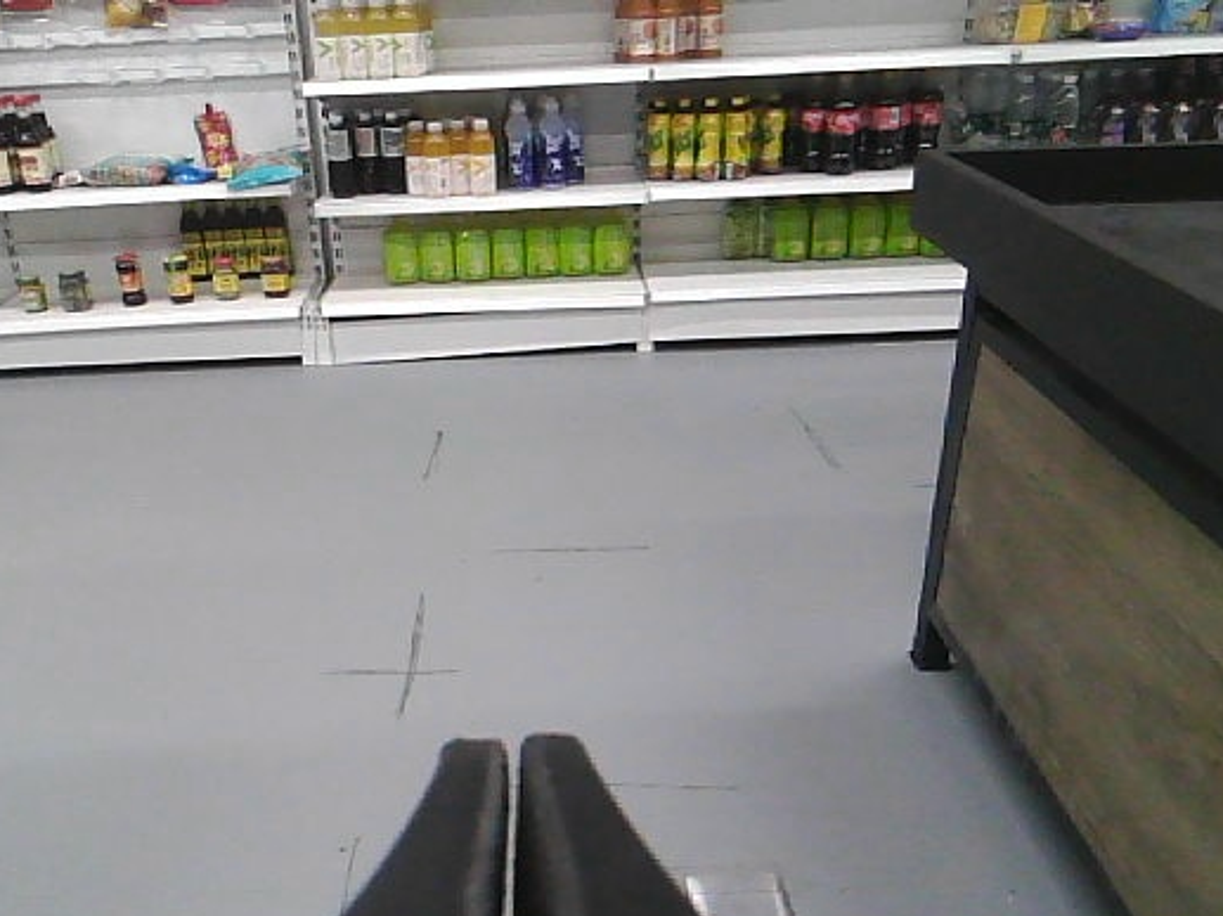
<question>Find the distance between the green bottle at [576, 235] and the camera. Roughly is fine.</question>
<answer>3318 millimetres</answer>
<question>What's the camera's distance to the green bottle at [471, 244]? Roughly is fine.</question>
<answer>3311 millimetres</answer>
